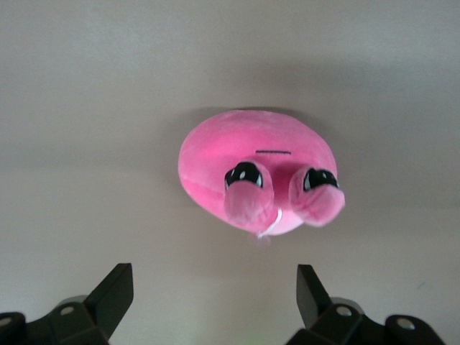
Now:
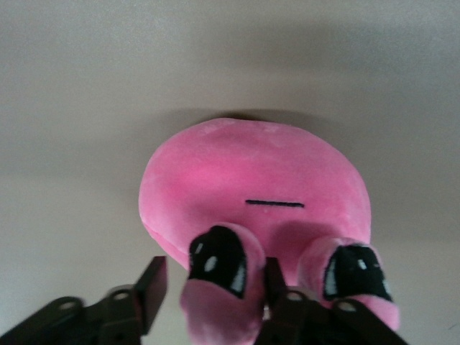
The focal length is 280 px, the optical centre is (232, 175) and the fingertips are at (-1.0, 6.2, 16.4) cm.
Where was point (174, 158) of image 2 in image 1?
[206, 132]
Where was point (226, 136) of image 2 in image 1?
[240, 117]
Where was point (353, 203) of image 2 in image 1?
[321, 155]
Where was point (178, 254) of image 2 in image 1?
[212, 194]
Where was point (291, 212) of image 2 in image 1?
[283, 156]
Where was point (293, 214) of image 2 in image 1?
[285, 157]
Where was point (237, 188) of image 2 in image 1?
[250, 144]
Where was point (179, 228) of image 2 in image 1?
[213, 174]
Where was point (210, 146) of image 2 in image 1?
[230, 123]
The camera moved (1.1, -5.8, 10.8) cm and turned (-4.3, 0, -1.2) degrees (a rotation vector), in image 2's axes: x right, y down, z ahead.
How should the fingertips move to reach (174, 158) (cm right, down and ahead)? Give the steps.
Match in image 1: (206, 132)
Lens distortion: small
Corrected for the turn = (206, 132) rotated by (4.3, 0, 1.2) degrees = (207, 110)
Disparity in y = 110 - 158 = -48 px
Pixels from centre = 110 - 175 = -65 px
Depth = (focal length * move down - pixels from centre * move ahead) / disparity = (280 * (-5.8) - (-65) * 10.8) / (-48) = (-1624 - (-702)) / (-48) = -922 / (-48) = 19.2 cm
Right of the camera = (x - centre x) * depth / focal length = (174 - 232) * 19.2 / 280 = -4.0 cm
Down from the camera = (y - centre y) * depth / focal length = (158 - 175) * 19.2 / 280 = -1.2 cm
Offset = (right, down, depth) - fingertips = (-4.0, -1.2, 19.2) - (-1.0, 6.2, 16.4) = (-3.0, -7.4, 2.8) cm
If I closed now, would that point be between the fingertips? no
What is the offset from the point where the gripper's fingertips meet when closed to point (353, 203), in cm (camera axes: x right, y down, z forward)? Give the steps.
Match in image 1: (321, 155)
Lens distortion: small
Corrected for the turn = (321, 155) rotated by (4.3, 0, 1.2) degrees = (322, 136)
Disparity in y = 136 - 203 = -67 px
Pixels from centre = 136 - 175 = -39 px
Depth = (focal length * move down - pixels from centre * move ahead) / disparity = (280 * (-5.8) - (-39) * 10.8) / (-67) = (-1624 - (-421.2)) / (-67) = -1202.8 / (-67) = 18.0 cm
Right of the camera = (x - centre x) * depth / focal length = (353 - 232) * 18.0 / 280 = 7.8 cm
Down from the camera = (y - centre y) * depth / focal length = (203 - 175) * 18.0 / 280 = 1.8 cm
Offset = (right, down, depth) - fingertips = (7.8, 1.8, 18.0) - (-1.0, 6.2, 16.4) = (8.8, -4.4, 1.6) cm
If I closed now, would that point be between the fingertips? no
